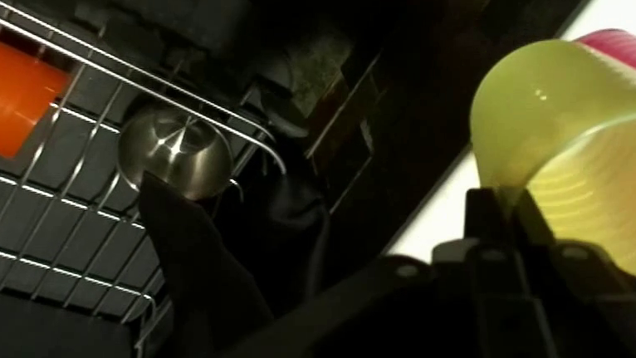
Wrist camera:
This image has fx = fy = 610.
Which object has the greater depth, the yellow cup near <539, 108> or the point at <138, 275>? Answer in JSON.
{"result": "point at <138, 275>"}
From the camera, how far is the point at <49, 213>, in cm? Answer in JSON.
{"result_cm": 59.4}
please estimate depth for the point at <55, 206>
[cm] Answer in JSON.
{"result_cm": 59.0}
